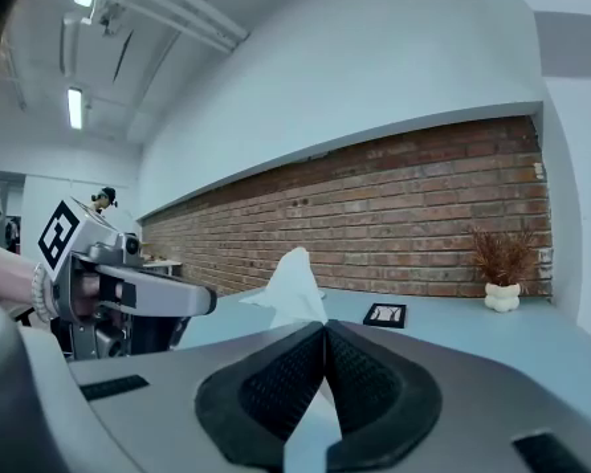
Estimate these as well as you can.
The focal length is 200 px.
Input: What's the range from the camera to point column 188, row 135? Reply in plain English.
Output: From the lens, point column 188, row 135 is about 1858 mm away.
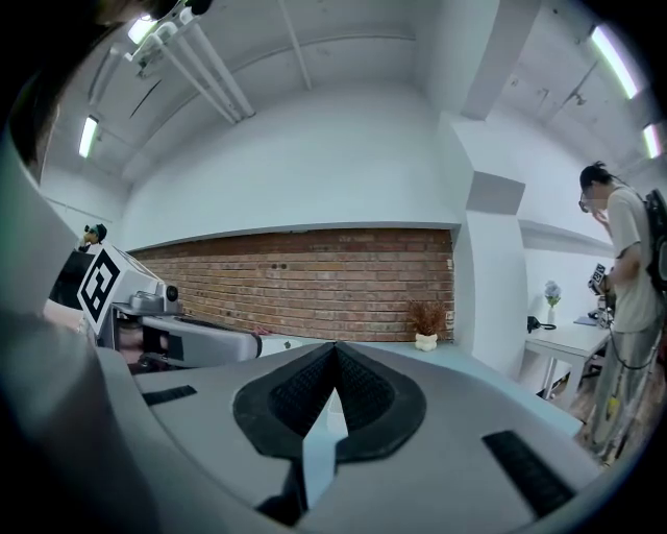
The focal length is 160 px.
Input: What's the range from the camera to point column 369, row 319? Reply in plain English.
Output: From the lens, point column 369, row 319 is about 878 mm away.
